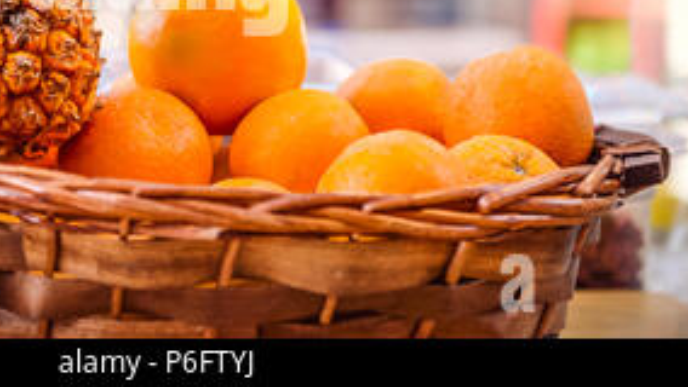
How long would a straight line from the orange near [219, 39] to the woven basket rim near [258, 206] be? Report lengths in cm.

18.1 cm

Report the depth value at the woven basket rim near [258, 206]. Report lengths in cm.

72.0 cm

Say the depth of the orange near [219, 39]. Report lengths in cm.

88.9 cm

